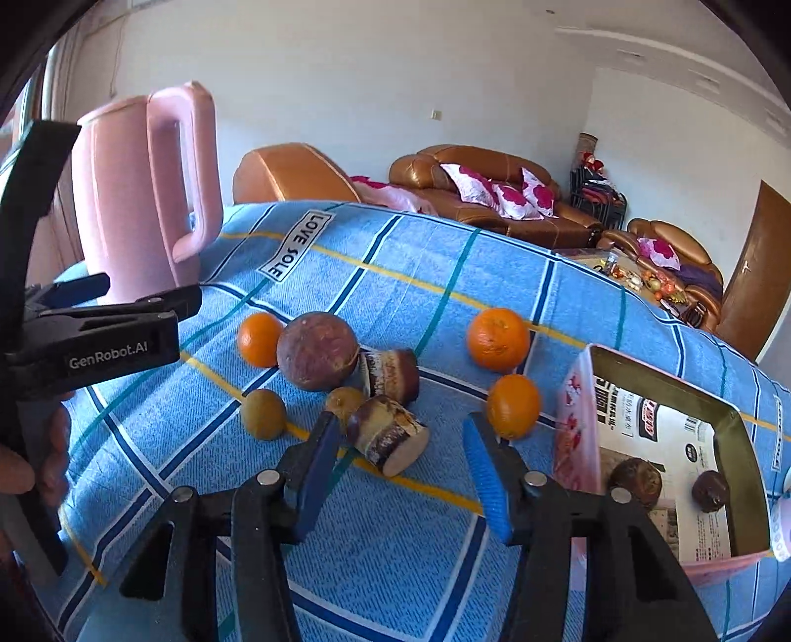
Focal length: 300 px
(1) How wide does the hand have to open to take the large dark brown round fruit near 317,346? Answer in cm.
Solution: about 4.8 cm
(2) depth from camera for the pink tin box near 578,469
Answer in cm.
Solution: about 12.1 cm
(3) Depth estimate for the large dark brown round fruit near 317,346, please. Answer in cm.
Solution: about 16.2 cm
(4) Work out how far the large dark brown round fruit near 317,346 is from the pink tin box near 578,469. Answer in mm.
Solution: about 152 mm
